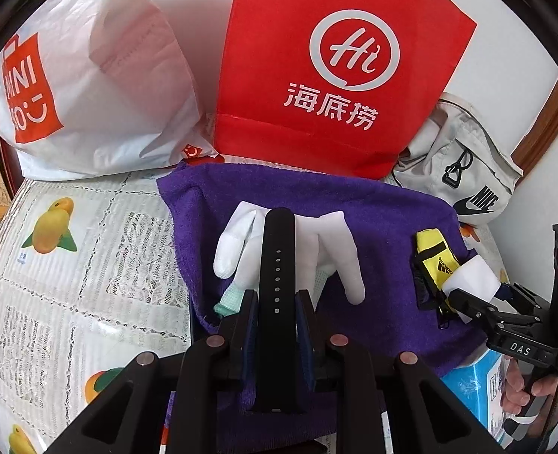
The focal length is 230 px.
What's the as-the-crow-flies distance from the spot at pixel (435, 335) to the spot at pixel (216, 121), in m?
0.328 m
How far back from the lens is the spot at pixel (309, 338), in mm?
79 mm
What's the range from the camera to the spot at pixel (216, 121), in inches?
8.7 in
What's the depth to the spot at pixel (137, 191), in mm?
191 mm
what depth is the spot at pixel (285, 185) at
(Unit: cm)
20.3 cm
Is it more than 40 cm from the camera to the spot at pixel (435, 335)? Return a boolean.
false
